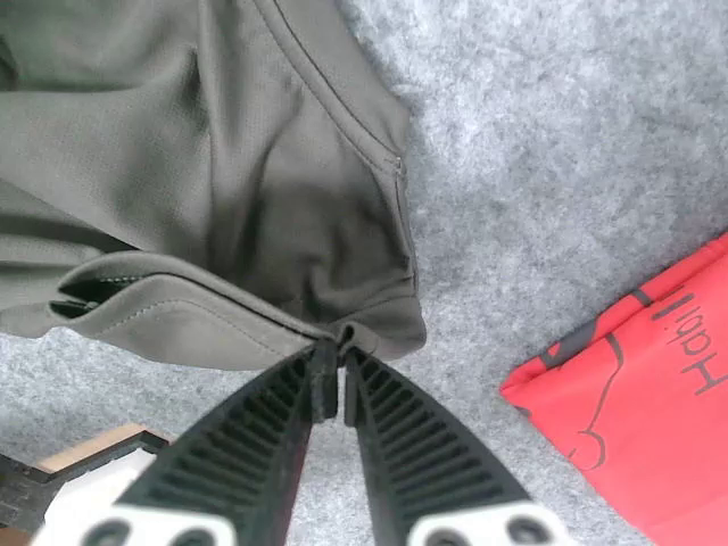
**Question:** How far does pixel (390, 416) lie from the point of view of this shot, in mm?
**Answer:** About 104 mm from the camera.

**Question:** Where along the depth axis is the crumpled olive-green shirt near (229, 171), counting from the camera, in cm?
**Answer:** Approximately 19.6 cm.

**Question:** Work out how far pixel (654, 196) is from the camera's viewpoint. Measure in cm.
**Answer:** Roughly 21.3 cm from the viewpoint.

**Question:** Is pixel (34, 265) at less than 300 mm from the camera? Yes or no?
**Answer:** yes

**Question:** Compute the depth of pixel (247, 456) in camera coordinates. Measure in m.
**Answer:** Looks like 0.091 m.

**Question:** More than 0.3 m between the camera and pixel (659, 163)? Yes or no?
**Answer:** no

